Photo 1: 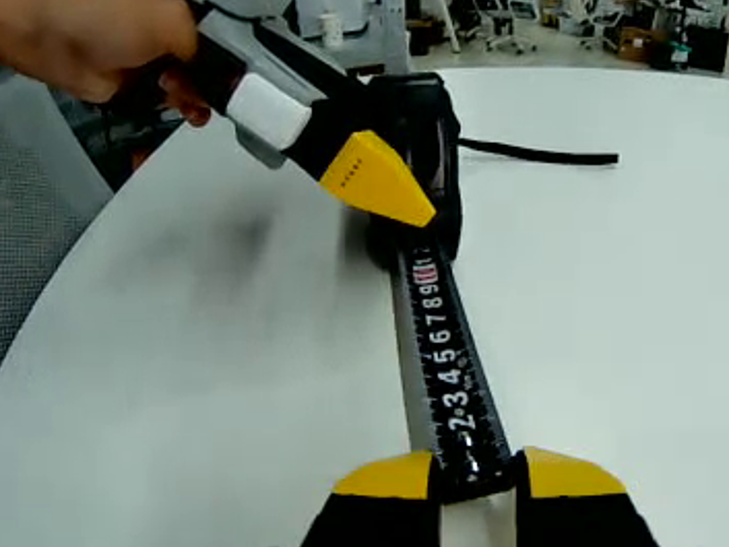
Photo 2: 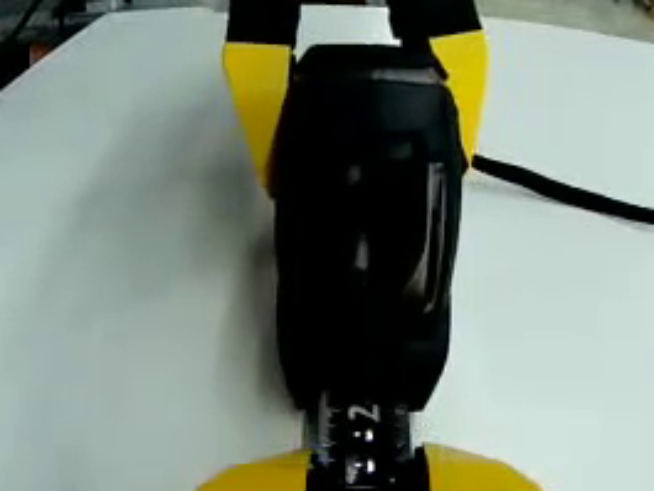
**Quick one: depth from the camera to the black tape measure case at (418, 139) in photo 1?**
19.0 centimetres

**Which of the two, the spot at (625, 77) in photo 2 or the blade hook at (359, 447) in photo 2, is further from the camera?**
the spot at (625, 77) in photo 2

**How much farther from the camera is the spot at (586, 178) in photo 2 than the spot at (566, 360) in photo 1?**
8.2 centimetres

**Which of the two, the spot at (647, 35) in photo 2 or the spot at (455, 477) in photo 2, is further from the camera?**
the spot at (647, 35) in photo 2

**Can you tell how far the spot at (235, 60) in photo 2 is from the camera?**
15.2 centimetres

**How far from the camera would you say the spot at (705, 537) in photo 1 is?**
9.0 centimetres

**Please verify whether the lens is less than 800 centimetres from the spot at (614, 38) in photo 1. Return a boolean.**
true

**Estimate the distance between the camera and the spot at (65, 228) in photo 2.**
20.9 centimetres

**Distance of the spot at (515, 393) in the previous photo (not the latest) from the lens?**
15.6 centimetres

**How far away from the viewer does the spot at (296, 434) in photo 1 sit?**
15.8 centimetres

